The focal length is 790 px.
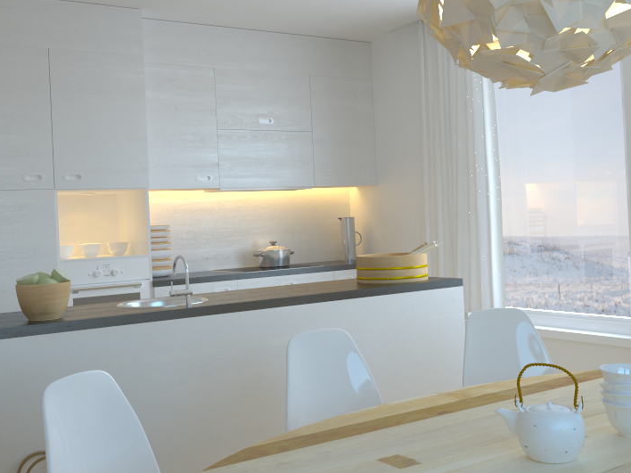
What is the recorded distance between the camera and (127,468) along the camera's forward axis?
7.24ft

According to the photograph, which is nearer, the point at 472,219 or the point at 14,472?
the point at 14,472

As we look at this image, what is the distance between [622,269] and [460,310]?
1166mm

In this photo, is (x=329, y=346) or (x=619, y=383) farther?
(x=329, y=346)

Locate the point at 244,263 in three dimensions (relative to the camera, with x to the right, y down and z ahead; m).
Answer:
(-0.55, 0.21, 6.10)

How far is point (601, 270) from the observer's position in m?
4.71

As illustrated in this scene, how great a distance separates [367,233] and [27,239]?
110 inches

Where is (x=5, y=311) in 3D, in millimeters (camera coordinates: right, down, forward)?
(-1789, 431, 4574)

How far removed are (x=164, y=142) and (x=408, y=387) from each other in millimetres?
2482

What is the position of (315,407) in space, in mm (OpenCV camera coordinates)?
(-2, 581, 2700)

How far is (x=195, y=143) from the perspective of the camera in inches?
215

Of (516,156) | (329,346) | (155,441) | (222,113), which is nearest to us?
(329,346)

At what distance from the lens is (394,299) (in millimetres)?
3850

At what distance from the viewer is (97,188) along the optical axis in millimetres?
4874

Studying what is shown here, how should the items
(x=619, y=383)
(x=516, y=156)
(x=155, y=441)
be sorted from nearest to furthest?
(x=619, y=383)
(x=155, y=441)
(x=516, y=156)

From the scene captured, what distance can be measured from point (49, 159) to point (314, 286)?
1.86 meters

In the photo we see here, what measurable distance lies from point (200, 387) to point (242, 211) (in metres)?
2.93

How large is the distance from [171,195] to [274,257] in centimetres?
89

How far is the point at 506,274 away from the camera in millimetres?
5340

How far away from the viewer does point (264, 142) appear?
18.9 feet

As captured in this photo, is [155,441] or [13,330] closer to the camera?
[13,330]

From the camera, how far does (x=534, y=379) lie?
260 cm

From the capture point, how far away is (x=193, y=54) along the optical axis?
17.9 ft
